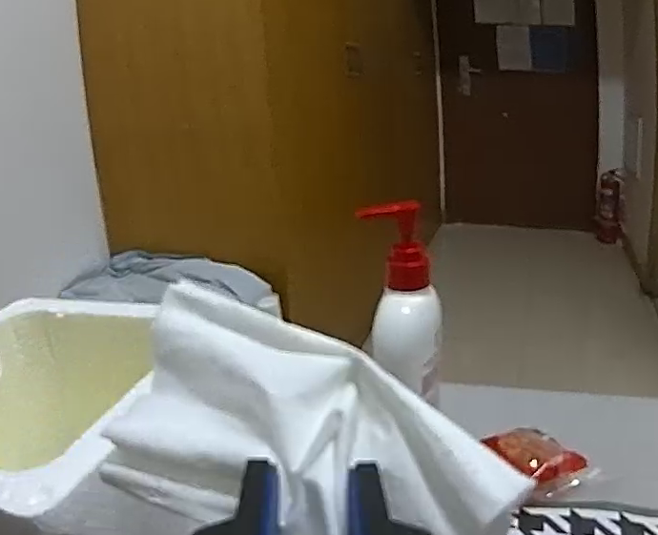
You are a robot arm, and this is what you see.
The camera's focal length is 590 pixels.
> hey which is further back, the spot at pixel (360, 423) or the spot at pixel (628, 356)
Probably the spot at pixel (628, 356).
> hey which is further back, the spot at pixel (393, 63) or the spot at pixel (51, 368)
Probably the spot at pixel (393, 63).
> hey which is further back, the spot at pixel (380, 276) or the spot at pixel (250, 383)
Probably the spot at pixel (380, 276).
> Estimate the camera's range to the spot at pixel (324, 371).
Estimated at 5.4 inches.
> Could you work out the distance between the spot at pixel (51, 368) and the spot at pixel (324, 371)?
Just about 10.9 inches.
> From the spot at pixel (380, 276), how far is the spot at pixel (393, 63)?
Estimated: 38.8 inches.
